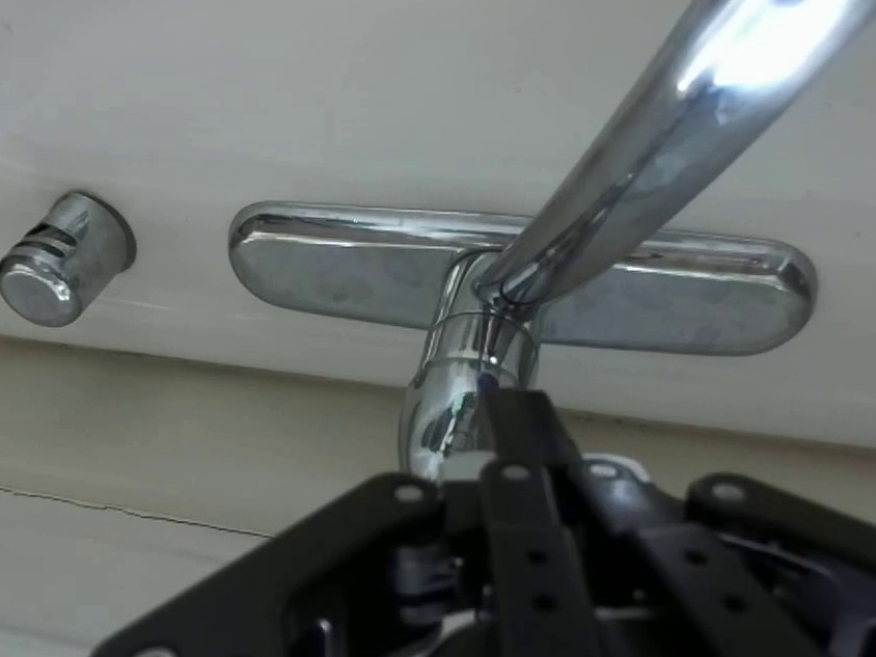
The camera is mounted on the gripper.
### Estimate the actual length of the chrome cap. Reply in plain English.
7.0 cm end to end.

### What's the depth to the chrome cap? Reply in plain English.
36.1 cm.

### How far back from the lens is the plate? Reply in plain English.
It's roughly 36.7 cm from the lens.

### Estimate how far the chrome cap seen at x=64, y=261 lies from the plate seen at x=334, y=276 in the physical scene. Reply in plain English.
Somewhere around 12.8 cm.

